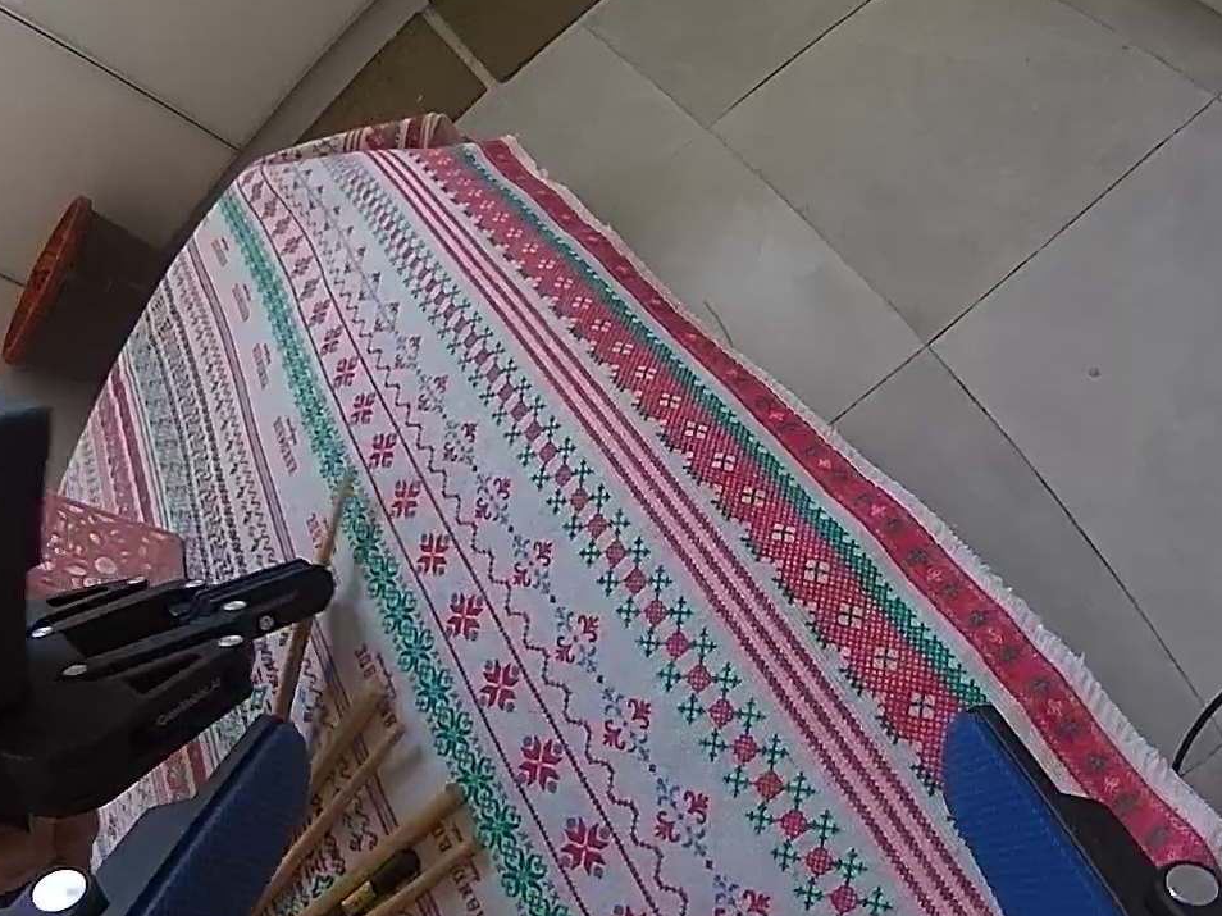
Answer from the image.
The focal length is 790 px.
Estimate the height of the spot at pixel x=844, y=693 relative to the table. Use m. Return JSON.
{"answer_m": 0.000}
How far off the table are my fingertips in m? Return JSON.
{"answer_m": 0.067}
